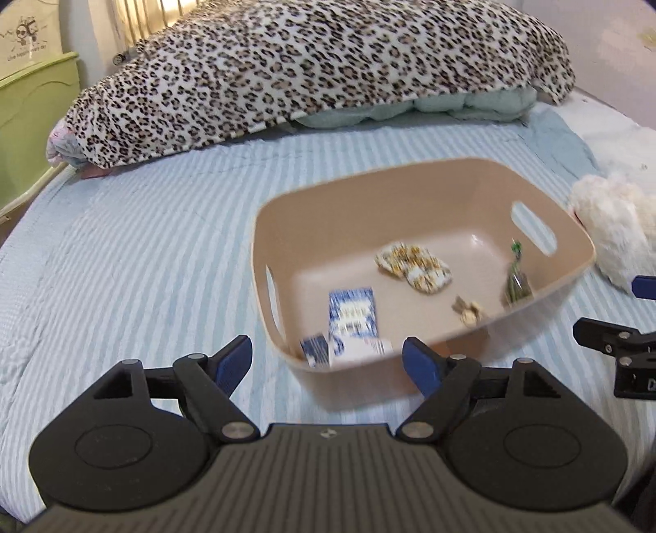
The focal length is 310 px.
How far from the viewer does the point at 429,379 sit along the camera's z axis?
4.16 inches

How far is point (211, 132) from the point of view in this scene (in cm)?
62.5

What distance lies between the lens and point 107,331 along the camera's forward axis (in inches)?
12.39

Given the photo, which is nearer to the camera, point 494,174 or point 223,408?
point 223,408

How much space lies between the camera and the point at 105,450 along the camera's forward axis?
0.140ft

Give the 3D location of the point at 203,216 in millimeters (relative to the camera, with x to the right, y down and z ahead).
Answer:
(-204, -83, 463)

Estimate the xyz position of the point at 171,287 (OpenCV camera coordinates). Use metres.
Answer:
(-0.205, 0.026, 0.361)

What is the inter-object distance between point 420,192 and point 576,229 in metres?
0.181

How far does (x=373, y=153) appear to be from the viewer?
569 mm

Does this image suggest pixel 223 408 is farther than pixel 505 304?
No

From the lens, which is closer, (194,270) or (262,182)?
(194,270)

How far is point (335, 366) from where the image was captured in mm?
164

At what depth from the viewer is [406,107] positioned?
0.678 m

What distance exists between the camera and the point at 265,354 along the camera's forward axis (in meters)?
0.292

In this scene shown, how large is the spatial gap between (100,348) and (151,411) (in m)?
0.349

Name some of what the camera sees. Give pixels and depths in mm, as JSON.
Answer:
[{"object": "small green-topped bag", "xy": [518, 283], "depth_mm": 286}, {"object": "bed", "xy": [123, 267], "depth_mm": 394}, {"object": "blue-white packet", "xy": [353, 316], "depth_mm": 296}, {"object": "yellow-white packet", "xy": [414, 267], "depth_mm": 335}, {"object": "tan plastic basket", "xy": [410, 185], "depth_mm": 326}]

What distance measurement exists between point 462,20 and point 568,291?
0.657 metres

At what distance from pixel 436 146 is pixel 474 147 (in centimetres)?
8.4
